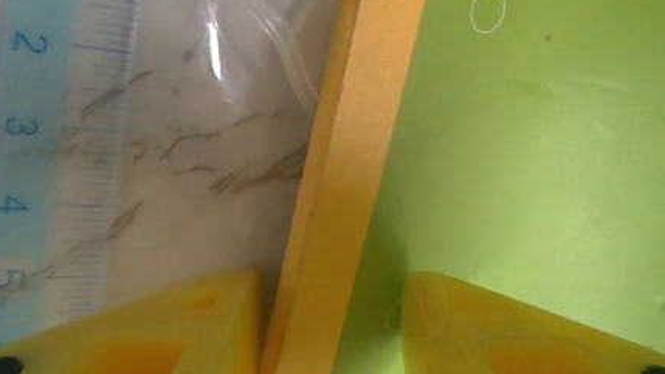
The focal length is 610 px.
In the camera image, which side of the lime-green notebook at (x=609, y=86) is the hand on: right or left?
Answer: Left
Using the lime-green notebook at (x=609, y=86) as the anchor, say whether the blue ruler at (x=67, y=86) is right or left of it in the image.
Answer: Left
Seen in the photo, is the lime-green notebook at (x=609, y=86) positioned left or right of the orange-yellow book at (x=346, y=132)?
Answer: Right
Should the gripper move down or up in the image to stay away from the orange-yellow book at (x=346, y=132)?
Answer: Down
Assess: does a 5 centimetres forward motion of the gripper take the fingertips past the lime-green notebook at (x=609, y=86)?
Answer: Yes
